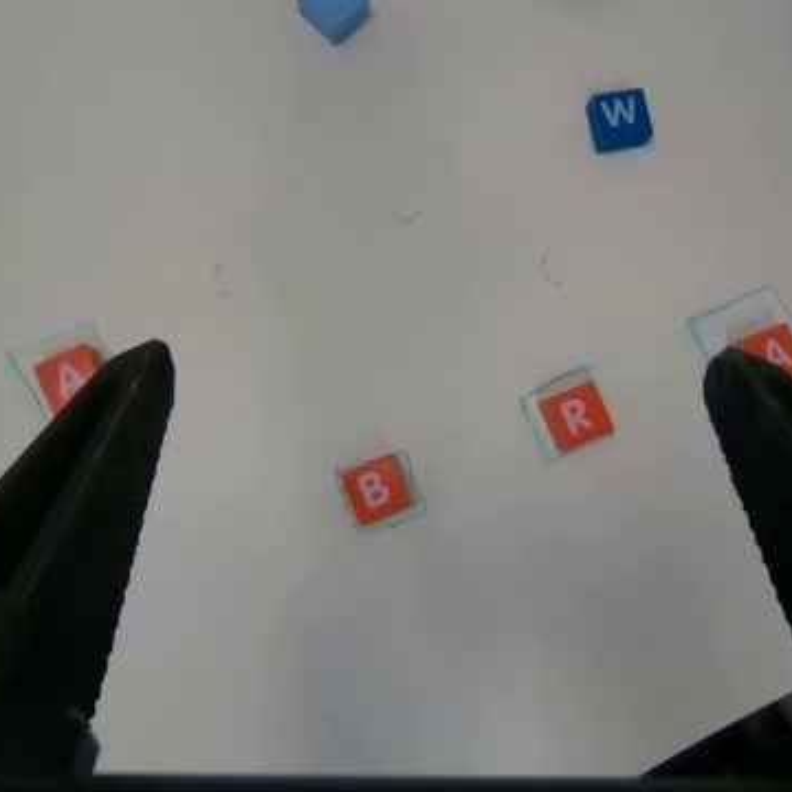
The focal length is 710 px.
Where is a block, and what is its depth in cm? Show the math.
Position in the image: (619, 113)
Edges: (590, 126), (648, 114)
Apparent size = √((648 − 590)² + (126 − 114)²) = 59 px
Real size ≈ 3.4 cm
Distance from the camera = focal length × real size ÷ apparent size = 710 × 3.4 ÷ 59 = 40.9 cm
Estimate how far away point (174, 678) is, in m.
0.369
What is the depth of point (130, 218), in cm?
39.8
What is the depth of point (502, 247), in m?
0.405
